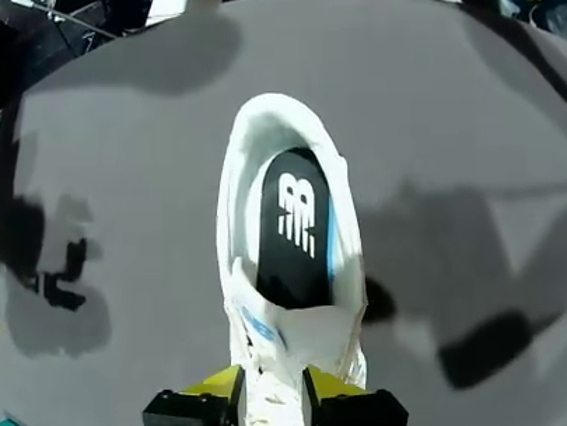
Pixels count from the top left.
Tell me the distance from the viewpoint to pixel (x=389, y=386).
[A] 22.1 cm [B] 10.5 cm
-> A
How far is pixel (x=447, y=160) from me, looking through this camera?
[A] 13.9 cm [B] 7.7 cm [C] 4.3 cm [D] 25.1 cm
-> D
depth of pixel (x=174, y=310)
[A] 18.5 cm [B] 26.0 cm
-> B
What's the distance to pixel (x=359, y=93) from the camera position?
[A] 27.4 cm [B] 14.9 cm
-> A
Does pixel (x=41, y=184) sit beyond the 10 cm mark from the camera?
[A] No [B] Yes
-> B
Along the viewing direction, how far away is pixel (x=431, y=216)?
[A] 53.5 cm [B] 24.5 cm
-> B
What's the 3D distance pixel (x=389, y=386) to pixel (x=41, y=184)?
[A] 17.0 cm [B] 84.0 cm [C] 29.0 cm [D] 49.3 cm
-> D
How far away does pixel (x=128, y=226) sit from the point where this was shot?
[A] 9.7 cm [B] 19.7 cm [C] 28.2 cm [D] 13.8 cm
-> C
